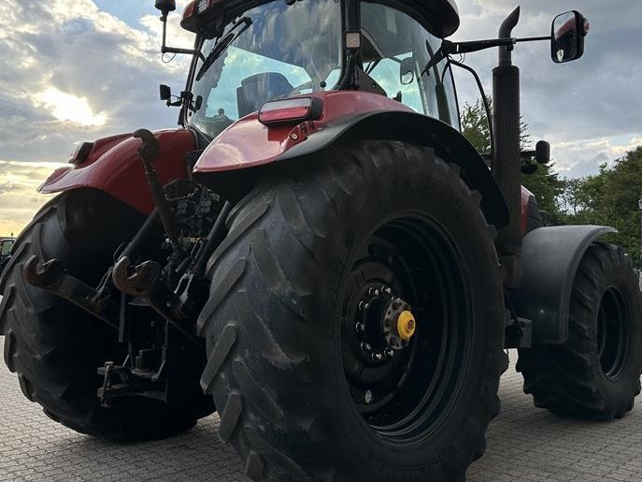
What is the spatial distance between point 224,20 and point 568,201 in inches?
2183

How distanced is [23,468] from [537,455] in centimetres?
269

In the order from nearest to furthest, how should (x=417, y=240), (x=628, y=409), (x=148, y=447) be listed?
1. (x=417, y=240)
2. (x=148, y=447)
3. (x=628, y=409)

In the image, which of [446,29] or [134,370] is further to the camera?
[446,29]

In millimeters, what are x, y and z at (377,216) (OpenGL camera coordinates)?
(219, 96, -2587)

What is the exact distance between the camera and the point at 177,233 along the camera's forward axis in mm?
2957

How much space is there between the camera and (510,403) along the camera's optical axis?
505 cm

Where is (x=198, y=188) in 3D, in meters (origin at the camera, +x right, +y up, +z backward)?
(-0.62, 0.27, -3.34)

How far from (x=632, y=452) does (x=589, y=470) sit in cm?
51

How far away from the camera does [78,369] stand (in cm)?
348

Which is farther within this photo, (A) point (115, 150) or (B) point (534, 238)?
(B) point (534, 238)

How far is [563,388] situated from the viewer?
4383 mm

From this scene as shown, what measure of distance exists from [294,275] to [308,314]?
5.4 inches

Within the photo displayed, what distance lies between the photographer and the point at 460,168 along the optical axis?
10.3ft

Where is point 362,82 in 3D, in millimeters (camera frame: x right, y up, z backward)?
(193, 744, -3089)

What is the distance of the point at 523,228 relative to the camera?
15.1 feet

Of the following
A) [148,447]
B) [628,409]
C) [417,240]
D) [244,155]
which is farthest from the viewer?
[628,409]

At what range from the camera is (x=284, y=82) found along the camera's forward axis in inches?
130

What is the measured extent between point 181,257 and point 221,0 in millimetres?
1558

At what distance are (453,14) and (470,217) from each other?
1.46 m

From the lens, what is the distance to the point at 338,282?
7.81ft

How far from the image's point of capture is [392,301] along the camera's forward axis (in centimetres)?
274

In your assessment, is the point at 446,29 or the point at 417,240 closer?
the point at 417,240
